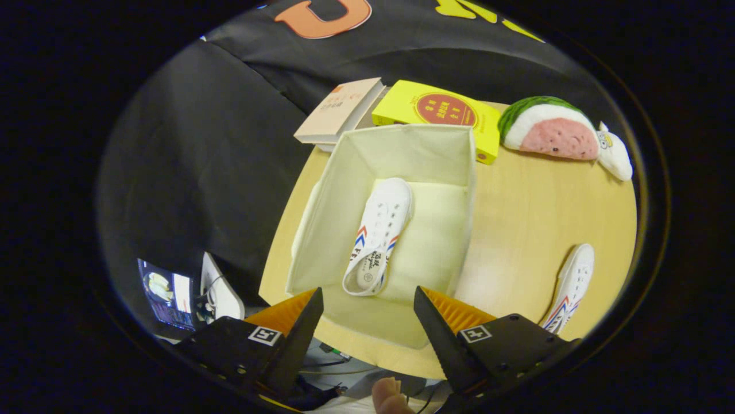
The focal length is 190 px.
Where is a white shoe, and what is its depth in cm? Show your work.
Location: (389, 206)
Opposite edges: (359, 230), (395, 244)
Apparent size = √((395 − 359)² + (244 − 230)²) = 39 px
Actual size ≈ 6.6 cm
Depth = focal length × actual size ÷ apparent size = 190 × 6.6 ÷ 39 = 32.2 cm
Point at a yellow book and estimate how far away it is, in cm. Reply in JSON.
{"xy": [414, 104], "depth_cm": 32.5}
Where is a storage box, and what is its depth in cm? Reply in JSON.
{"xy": [417, 153], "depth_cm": 25.8}
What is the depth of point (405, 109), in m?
0.323
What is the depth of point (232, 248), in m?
0.703
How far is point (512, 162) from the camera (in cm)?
29.6
